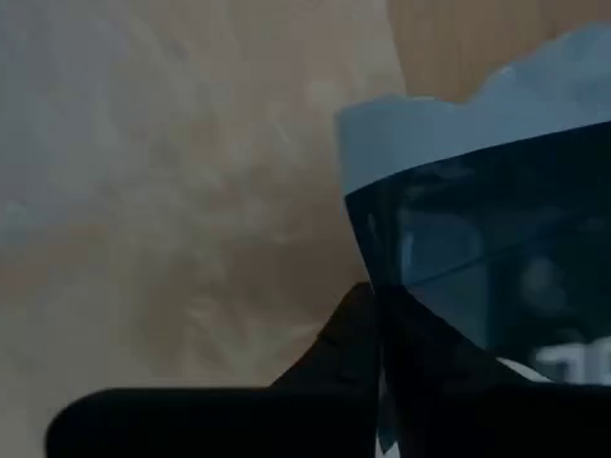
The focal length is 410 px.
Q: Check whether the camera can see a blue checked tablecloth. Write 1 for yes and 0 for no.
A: 0
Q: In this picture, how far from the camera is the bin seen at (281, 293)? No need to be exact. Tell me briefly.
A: I don't see the bin anywhere in the frame.
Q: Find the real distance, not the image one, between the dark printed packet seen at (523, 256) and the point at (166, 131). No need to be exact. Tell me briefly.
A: Around 109 millimeters.
